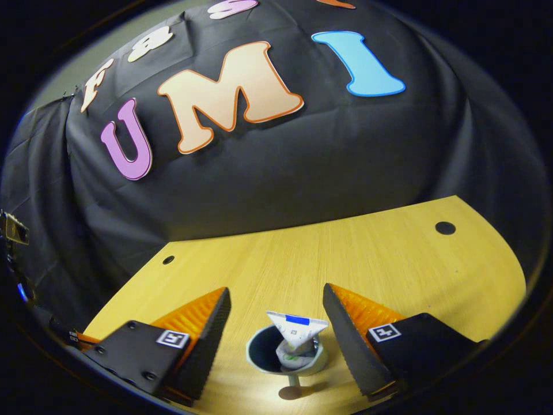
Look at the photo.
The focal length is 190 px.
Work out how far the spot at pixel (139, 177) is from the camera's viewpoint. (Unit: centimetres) In camera coordinates, the spot at pixel (139, 177) has a depth of 51.1 centimeters.
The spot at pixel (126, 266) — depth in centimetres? From the lens, the spot at pixel (126, 266) is about 66.6 centimeters away.
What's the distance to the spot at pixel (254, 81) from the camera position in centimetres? The spot at pixel (254, 81) is at a depth of 37.0 centimeters.
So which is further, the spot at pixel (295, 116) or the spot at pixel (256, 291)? Comparing the spot at pixel (295, 116) with the spot at pixel (256, 291), the object at greater depth is the spot at pixel (295, 116).
